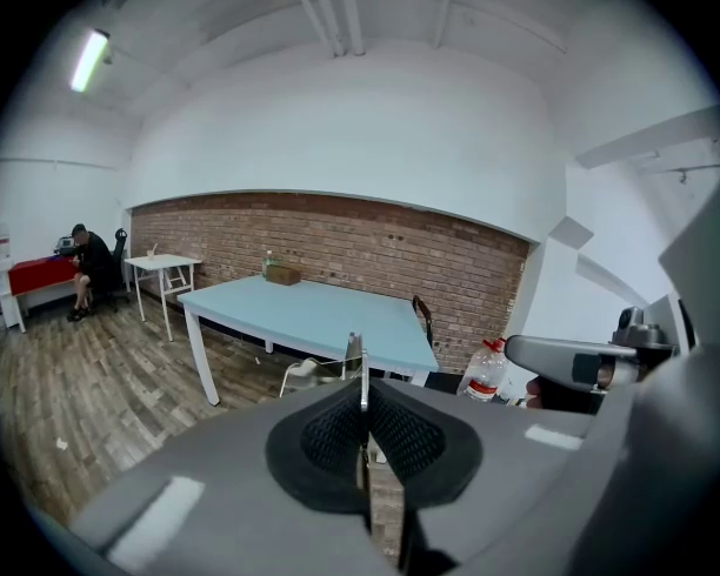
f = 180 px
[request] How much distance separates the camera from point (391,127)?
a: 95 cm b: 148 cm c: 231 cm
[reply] a
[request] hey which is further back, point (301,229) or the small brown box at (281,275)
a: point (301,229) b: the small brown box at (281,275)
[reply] a
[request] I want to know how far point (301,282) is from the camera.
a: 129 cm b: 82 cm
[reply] a
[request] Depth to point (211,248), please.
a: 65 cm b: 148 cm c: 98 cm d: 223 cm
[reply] b
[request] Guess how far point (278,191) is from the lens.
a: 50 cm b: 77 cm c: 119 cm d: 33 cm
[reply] c
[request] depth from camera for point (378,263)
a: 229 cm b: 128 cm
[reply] b
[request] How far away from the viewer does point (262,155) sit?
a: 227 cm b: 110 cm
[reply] b
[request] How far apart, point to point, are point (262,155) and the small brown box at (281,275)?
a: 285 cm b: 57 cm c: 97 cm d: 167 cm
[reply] c
